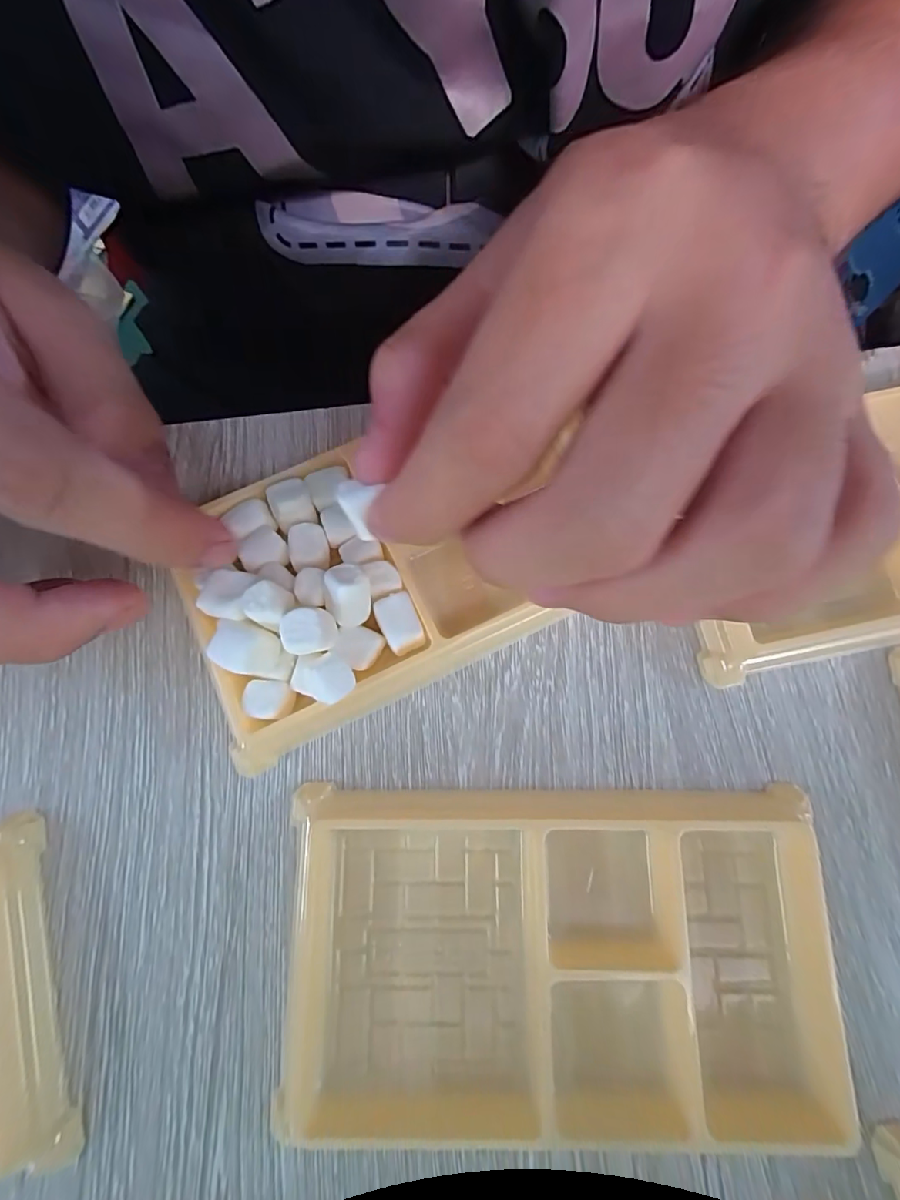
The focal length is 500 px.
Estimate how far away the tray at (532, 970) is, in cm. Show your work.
Edge pixels: (290, 963), (836, 970)
Actual size ≈ 13.5 cm
Size in pixels = √((836 - 290)² + (970 - 963)²) = 546 px
Distance from the camera = focal length × actual size / size in pixels = 500 × 13.5 / 546 = 12.4 cm
